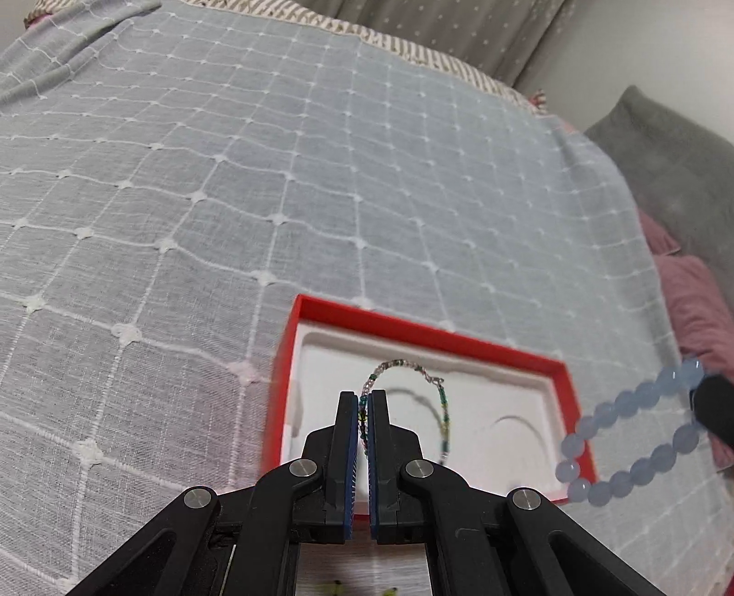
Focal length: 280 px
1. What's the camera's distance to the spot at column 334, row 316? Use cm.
Approximately 15.1 centimetres.
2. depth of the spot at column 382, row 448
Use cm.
Approximately 8.7 centimetres.
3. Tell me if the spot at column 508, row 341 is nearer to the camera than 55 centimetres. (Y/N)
Y.
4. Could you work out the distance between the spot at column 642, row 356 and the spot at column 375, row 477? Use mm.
Approximately 532 millimetres.
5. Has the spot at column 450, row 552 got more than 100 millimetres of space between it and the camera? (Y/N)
N.
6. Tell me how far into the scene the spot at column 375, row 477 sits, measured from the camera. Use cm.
Approximately 7.8 centimetres.
